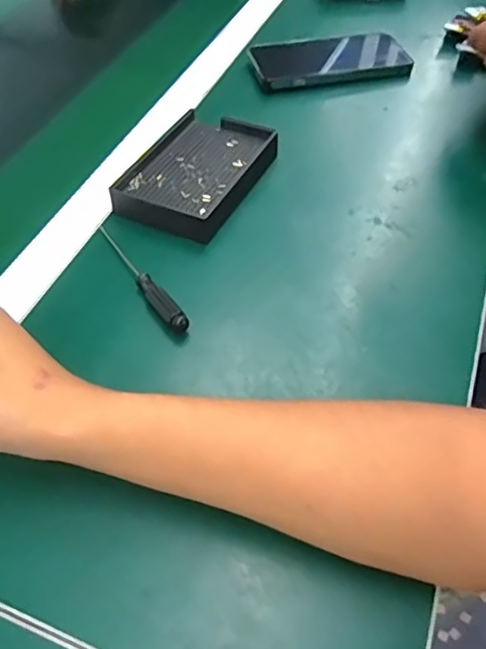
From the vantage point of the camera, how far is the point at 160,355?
0.362m

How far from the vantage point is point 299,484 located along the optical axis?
0.804 ft

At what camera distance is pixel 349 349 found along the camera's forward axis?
364 mm

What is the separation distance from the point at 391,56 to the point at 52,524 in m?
0.575

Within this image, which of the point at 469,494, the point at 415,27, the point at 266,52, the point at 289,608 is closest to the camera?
the point at 469,494

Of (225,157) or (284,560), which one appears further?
(225,157)

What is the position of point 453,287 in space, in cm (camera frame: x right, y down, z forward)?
(14.9, -2.5, 39.9)

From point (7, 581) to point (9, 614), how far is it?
18mm

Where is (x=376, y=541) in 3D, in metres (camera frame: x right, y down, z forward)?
(0.060, 0.098, 0.242)

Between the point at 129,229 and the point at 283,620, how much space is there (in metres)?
0.307

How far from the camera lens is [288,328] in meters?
0.377

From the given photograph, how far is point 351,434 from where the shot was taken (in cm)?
24.9

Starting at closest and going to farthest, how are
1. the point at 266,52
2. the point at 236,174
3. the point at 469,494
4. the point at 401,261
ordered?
1. the point at 469,494
2. the point at 401,261
3. the point at 236,174
4. the point at 266,52

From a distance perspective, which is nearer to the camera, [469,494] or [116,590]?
[469,494]

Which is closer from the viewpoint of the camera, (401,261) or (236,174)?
(401,261)

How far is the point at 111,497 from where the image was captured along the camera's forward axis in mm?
304

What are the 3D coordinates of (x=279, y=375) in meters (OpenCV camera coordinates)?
(0.023, 0.033, 0.349)

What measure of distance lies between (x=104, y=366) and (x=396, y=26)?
0.568 meters

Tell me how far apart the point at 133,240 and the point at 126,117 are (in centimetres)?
169.8

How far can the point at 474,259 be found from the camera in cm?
42.0

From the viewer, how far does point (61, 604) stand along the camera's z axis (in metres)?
0.259

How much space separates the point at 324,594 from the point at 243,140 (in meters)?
0.375

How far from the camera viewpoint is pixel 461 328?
1.231 ft
